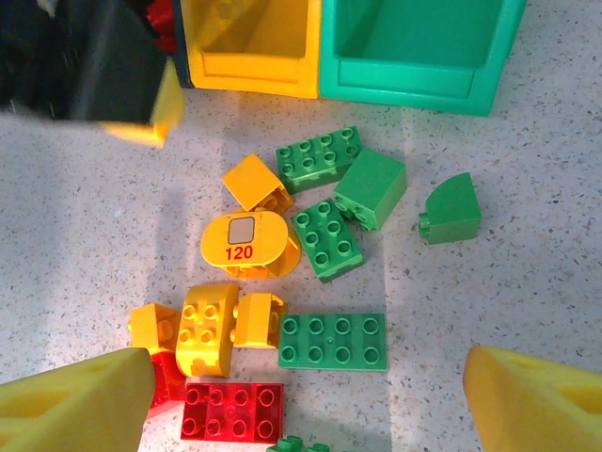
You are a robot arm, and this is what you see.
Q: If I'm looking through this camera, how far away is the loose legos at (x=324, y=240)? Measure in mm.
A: 242 mm
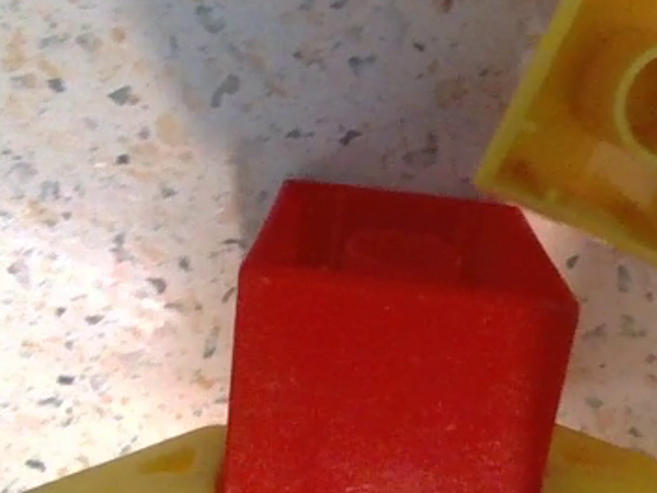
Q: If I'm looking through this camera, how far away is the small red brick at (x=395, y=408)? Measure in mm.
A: 68 mm
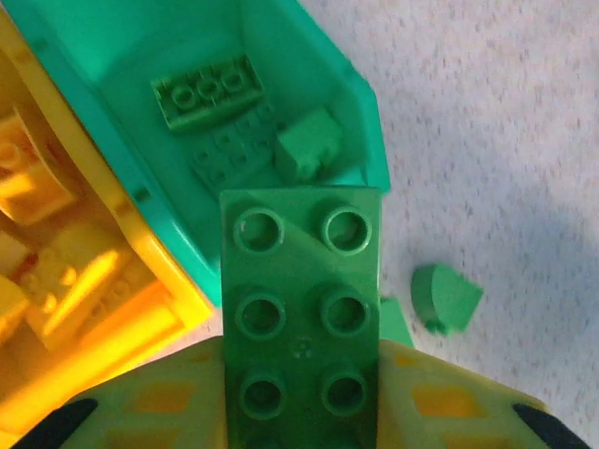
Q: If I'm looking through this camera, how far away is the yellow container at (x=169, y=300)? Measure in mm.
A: 186 mm
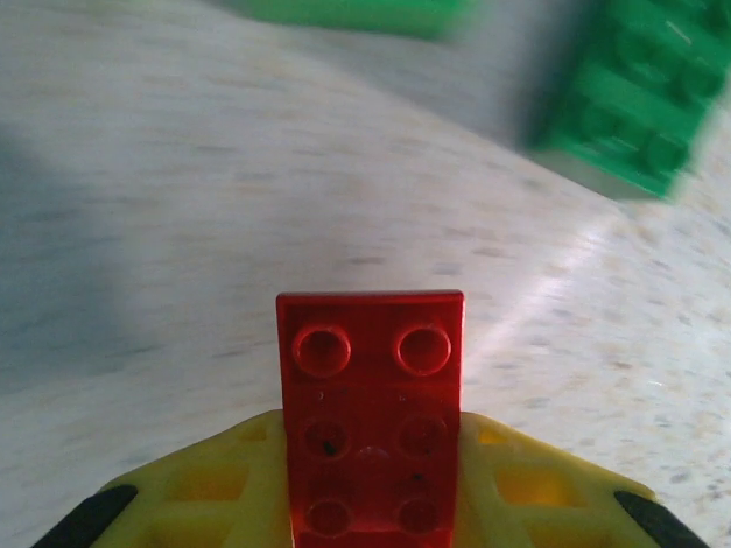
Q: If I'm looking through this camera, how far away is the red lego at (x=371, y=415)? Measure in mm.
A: 82 mm
